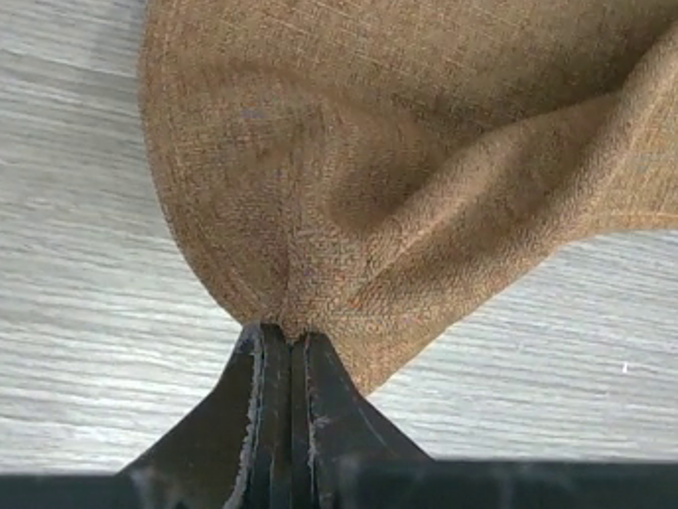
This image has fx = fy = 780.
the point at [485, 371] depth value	10.3 inches
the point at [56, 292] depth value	8.4 inches
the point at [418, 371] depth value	10.0 inches
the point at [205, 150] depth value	7.7 inches
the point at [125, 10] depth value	7.8 inches
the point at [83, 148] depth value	8.0 inches
